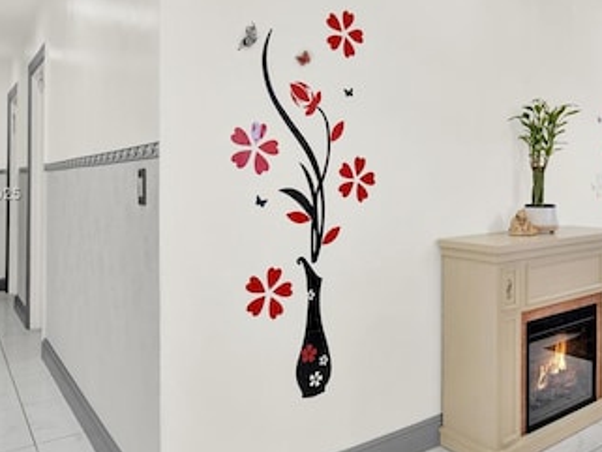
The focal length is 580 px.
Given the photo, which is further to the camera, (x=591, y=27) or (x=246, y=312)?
(x=591, y=27)

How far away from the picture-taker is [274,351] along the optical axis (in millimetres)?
2229

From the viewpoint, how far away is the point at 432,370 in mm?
2702

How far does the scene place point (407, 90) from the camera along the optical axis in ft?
8.33

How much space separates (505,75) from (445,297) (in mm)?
1232

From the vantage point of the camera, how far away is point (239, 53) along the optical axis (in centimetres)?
209

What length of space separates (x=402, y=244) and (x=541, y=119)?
3.71 feet

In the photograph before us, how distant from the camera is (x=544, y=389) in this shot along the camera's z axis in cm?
268

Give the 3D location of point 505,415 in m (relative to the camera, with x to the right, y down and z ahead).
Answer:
(0.89, 0.82, 2.45)

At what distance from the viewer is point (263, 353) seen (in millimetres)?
2201

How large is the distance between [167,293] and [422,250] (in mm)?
1179

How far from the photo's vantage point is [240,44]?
6.86 feet

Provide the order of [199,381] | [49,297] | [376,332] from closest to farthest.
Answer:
[199,381], [376,332], [49,297]

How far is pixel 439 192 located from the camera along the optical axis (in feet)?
8.79

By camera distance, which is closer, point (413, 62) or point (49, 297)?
point (413, 62)

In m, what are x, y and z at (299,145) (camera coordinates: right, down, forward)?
(0.00, -0.31, 2.24)

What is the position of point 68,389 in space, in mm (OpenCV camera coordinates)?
(-1250, 888, 3442)

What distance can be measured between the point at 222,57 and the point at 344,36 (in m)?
0.56

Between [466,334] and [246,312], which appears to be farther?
[466,334]

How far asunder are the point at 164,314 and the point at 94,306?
3.32ft

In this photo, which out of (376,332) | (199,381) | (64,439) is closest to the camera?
(199,381)

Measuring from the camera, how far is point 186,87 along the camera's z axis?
2.00 meters

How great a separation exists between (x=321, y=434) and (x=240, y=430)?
0.36 metres
